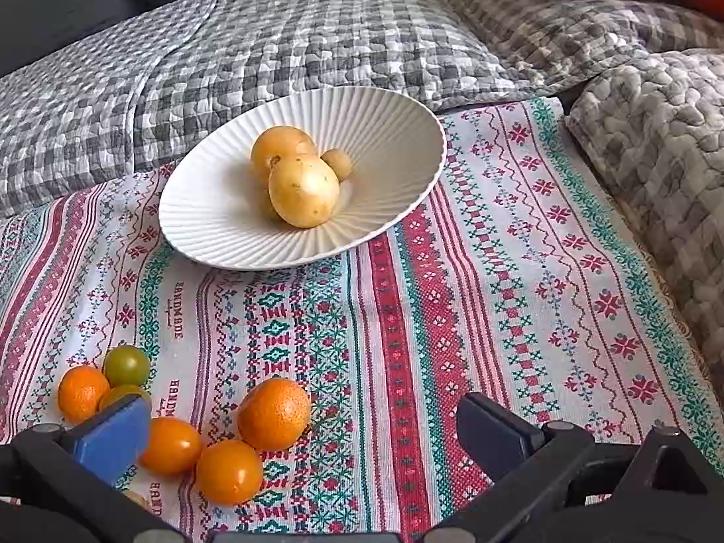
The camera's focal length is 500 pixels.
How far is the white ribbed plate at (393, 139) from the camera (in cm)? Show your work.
Physical size ≈ 20.7 cm
Edge pixels: (160, 225), (442, 131)
Size in pixels = √((442 − 160)² + (225 − 131)²) = 297 px
Depth = focal length × physical size / size in pixels = 500 × 20.7 / 297 = 34.8 cm
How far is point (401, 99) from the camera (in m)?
0.362
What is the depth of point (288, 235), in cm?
33.2
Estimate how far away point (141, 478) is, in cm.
25.0
